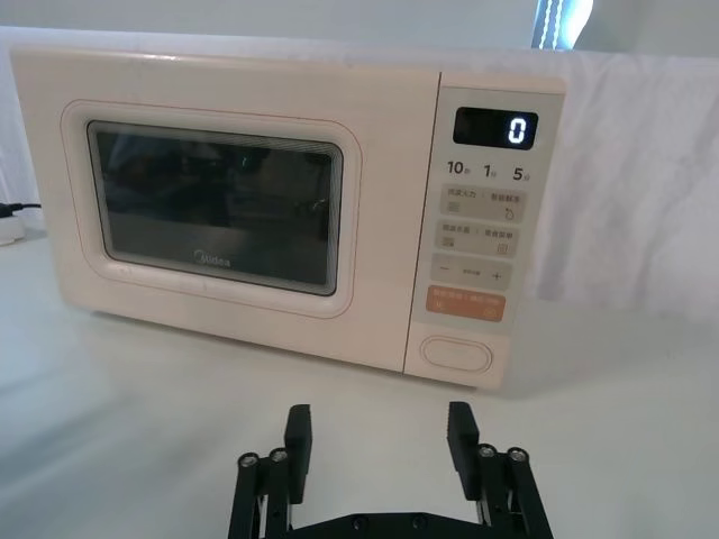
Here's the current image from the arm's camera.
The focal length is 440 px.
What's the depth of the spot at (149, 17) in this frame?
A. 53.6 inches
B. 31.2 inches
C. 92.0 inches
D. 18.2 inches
B

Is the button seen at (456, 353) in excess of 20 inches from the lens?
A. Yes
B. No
B

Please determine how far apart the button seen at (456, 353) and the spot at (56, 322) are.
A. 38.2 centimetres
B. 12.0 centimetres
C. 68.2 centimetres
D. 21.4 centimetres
A

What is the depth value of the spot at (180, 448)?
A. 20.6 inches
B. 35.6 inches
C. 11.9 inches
C

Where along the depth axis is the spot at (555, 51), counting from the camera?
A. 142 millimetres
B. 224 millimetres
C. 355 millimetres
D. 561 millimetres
D

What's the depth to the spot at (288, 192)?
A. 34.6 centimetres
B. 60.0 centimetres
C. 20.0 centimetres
A

